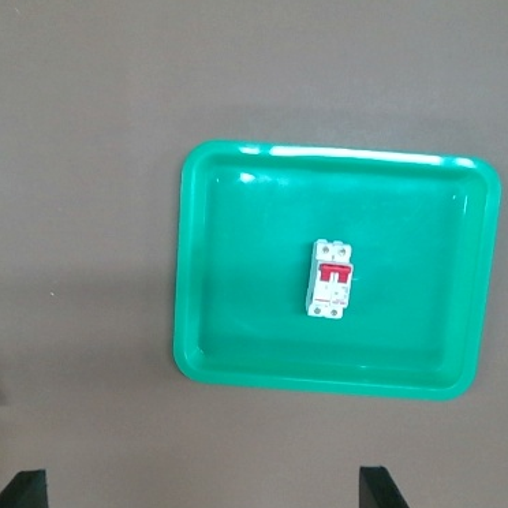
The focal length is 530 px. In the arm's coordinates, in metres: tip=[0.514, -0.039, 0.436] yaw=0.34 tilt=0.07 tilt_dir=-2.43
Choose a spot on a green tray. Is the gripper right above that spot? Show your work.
Green tray: pixel (208, 351)
Where the gripper would land: (250, 282)
Gap right in the image: about -0.049 m
Gap up in the image: about -0.079 m
Image right, in the arm's axes = (cos(yaw), sin(yaw)) = (cos(0.34), sin(0.34)) = (0.943, 0.333)
Image up, in the arm's axes = (-sin(yaw), cos(yaw)) = (-0.333, 0.943)
Move = gap right * image right + gap up * image up = -0.049 * (0.943, 0.333) + (-0.079) * (-0.333, 0.943) = (-0.020, -0.091) m
Goal = tip + move = (0.514, -0.039) + (-0.020, -0.091) = (0.494, -0.130) m
Length of the move = sqrt((-0.020)^2 + (-0.091)^2) = 0.093 m
Lined up (within 0.02 m)? 0.093 >= 0.02, so no
